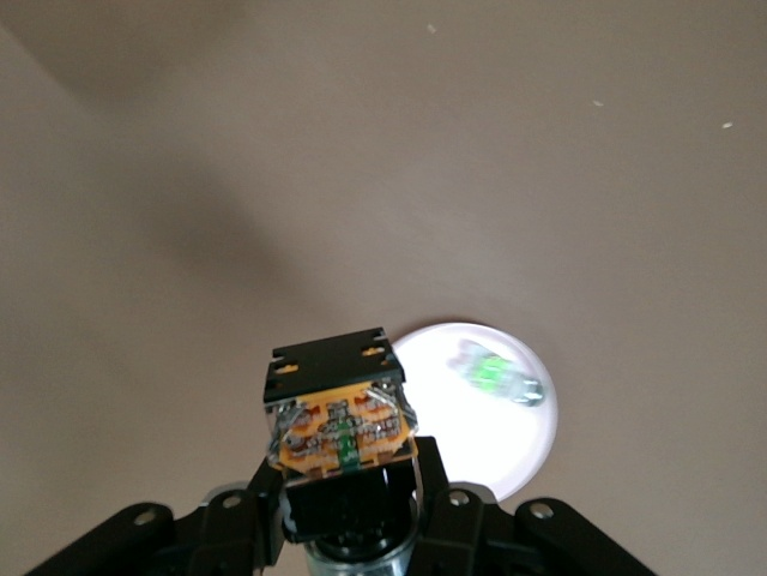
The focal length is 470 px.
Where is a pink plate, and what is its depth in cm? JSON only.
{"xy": [479, 414], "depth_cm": 44.8}
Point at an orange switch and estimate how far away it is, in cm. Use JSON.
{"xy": [342, 417], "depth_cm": 12.1}
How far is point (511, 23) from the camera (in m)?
0.410
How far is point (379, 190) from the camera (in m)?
0.419
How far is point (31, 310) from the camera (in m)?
0.411
